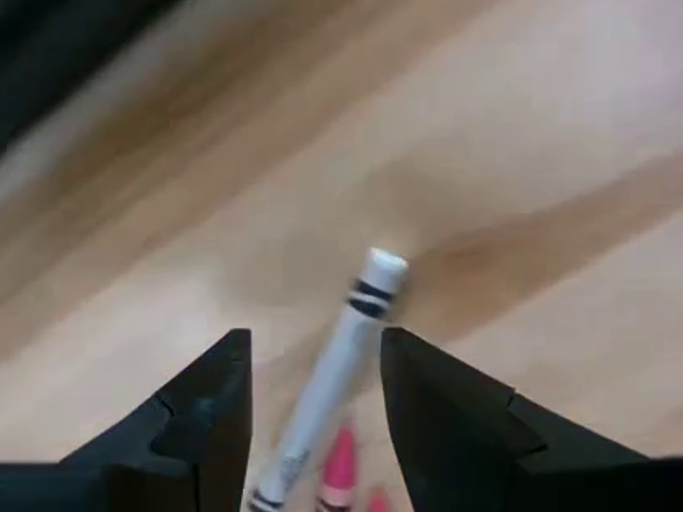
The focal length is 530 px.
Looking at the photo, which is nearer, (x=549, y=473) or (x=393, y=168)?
(x=549, y=473)

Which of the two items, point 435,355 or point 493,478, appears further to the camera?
point 435,355

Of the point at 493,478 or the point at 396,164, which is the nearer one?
the point at 493,478

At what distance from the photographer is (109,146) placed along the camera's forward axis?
0.109 meters

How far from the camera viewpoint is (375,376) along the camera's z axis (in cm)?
12.7

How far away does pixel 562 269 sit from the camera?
0.122m

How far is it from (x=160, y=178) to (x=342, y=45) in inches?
1.84

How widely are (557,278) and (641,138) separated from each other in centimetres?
3.2

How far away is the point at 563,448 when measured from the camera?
64mm

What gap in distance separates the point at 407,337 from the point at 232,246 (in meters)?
0.043

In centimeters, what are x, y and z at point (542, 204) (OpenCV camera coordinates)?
(4.1, -1.1, 11.7)

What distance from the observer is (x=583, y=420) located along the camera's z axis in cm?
13.2

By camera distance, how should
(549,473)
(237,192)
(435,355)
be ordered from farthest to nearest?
(237,192) → (435,355) → (549,473)

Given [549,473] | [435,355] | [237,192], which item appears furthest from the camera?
[237,192]

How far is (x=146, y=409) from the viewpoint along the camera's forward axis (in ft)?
0.218

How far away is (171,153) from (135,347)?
0.155 feet

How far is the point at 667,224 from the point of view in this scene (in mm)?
120

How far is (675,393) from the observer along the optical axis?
13.1 centimetres

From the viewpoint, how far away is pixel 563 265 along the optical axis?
121 mm

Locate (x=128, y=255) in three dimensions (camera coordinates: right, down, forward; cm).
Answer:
(-4.8, 0.0, 11.6)

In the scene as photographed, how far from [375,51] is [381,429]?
86 millimetres

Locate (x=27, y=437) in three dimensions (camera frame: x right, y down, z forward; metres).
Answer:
(-0.082, 0.047, 0.128)

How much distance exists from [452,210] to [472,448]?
0.057 m
